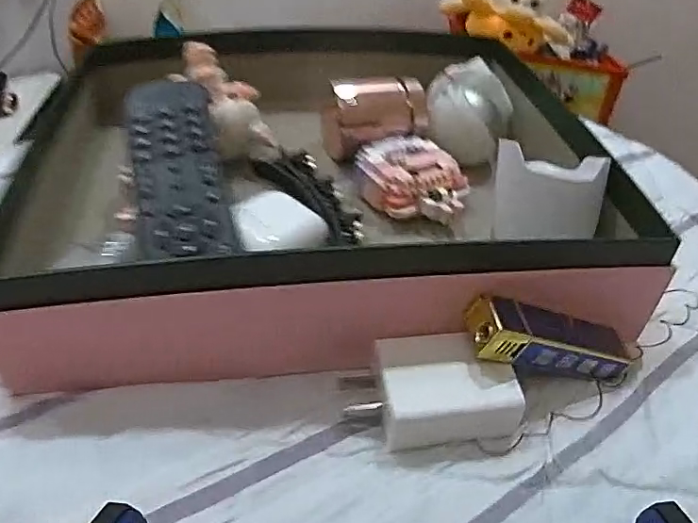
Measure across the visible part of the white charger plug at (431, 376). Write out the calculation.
True size ~ 4.1 cm
Edges: (427, 335), (440, 444)
Size in pixels = sqrt((440 - 427)**2 + (444 - 335)**2) = 110 px
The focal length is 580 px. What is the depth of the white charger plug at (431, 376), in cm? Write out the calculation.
Depth = focal length * true size / size in pixels = 580 * 4.1 / 110 = 21.6 cm
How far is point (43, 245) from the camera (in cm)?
23.7
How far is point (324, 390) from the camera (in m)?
0.22
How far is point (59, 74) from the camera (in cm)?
102.2
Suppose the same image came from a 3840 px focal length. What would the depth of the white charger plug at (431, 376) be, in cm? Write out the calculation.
Depth = focal length * true size / size in pixels = 3840 * 4.1 / 110 = 143.1 cm
